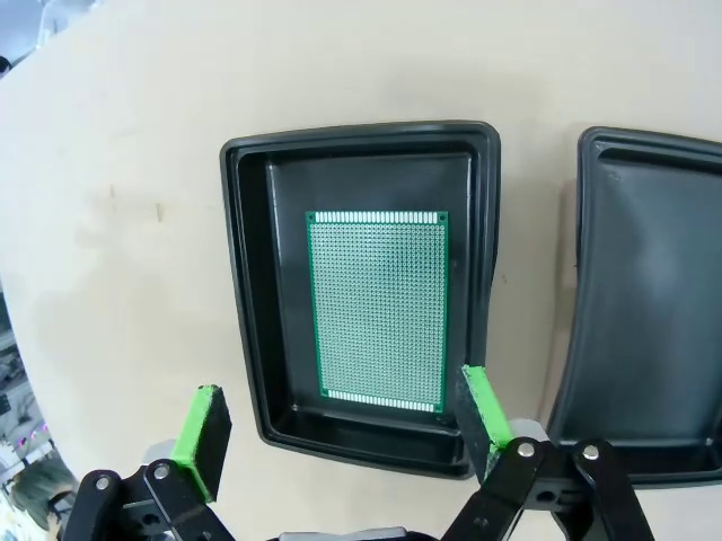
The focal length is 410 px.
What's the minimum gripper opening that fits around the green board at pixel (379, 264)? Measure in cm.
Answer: 7.7 centimeters
